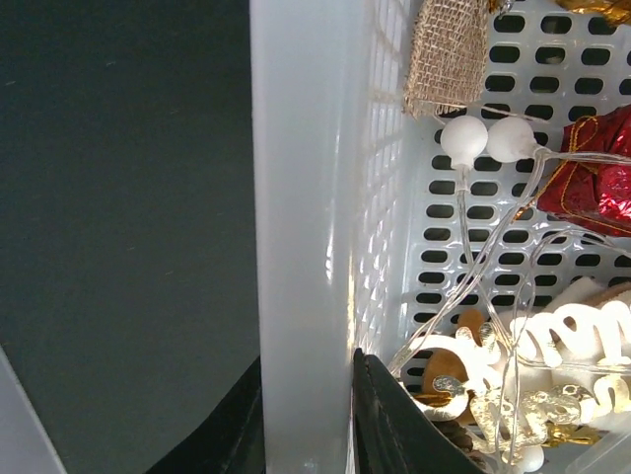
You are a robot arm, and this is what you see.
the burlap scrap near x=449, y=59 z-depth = 4.6 in.
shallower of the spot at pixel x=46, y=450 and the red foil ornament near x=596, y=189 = The red foil ornament near x=596, y=189.
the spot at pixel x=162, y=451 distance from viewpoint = 8.9 in.
